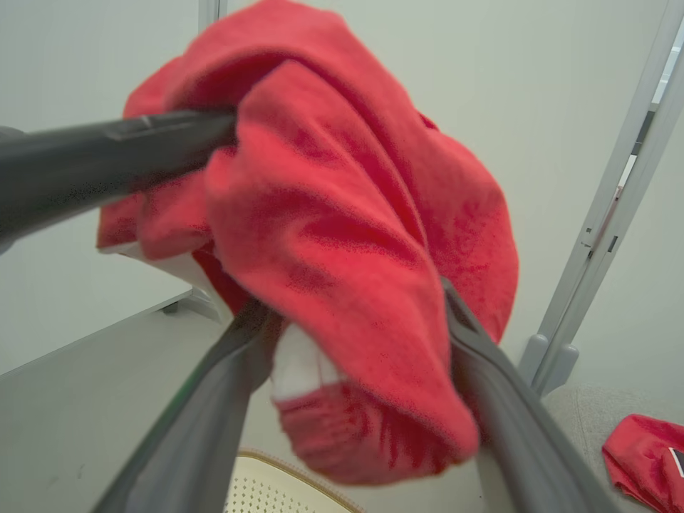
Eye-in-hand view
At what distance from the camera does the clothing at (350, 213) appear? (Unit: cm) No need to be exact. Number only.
8
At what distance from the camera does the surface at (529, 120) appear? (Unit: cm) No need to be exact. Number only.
69
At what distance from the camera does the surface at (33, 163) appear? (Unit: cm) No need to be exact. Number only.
7
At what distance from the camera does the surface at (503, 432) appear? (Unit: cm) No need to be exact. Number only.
6
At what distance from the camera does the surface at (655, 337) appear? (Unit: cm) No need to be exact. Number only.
70
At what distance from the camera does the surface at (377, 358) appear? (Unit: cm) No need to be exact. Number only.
6
